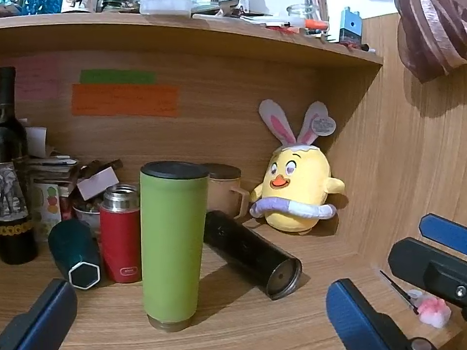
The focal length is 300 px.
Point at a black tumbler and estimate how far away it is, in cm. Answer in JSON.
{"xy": [260, 260], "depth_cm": 38.5}
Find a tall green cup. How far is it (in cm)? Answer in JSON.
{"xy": [173, 190], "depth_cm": 26.1}
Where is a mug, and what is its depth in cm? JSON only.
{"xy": [228, 199], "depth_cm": 56.5}
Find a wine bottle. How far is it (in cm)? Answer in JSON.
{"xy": [4, 139], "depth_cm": 34.9}
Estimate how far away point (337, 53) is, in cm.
40.3
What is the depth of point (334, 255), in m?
0.509
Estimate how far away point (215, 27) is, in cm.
34.9
